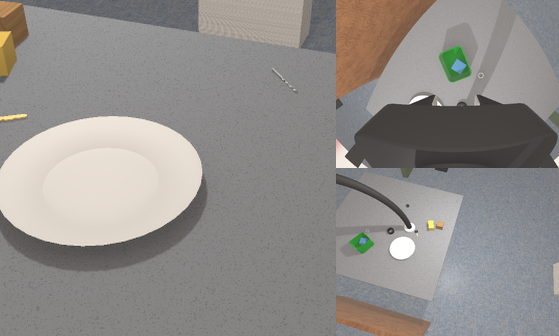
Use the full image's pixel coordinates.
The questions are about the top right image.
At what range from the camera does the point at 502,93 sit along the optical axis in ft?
1.740

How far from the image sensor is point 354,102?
1590 millimetres

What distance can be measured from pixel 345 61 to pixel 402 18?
1.458ft

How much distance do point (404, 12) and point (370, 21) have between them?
9.89 inches

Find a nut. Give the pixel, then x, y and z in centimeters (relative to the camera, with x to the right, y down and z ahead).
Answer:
(479,73), at (14.7, -4.9, 49.5)

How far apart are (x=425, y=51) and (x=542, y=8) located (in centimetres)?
166.6

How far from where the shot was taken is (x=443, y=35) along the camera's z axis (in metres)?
0.468

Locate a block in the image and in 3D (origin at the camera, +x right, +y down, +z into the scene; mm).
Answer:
(458, 66), at (45, -73, 457)

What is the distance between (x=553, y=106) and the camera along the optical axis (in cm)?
52.8

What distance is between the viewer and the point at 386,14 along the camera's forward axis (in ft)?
1.489

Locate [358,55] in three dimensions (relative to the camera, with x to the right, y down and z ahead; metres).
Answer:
(-0.516, -0.157, 0.494)

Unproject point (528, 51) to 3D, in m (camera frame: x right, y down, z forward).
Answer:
(0.410, -0.163, 0.449)

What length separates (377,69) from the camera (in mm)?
855

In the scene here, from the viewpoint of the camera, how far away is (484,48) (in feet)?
1.545

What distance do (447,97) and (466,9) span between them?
42.7cm

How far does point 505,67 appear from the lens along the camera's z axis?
1.598 ft

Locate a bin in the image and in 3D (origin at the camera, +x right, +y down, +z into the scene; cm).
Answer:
(449, 61), at (1.0, -10.1, 50.0)
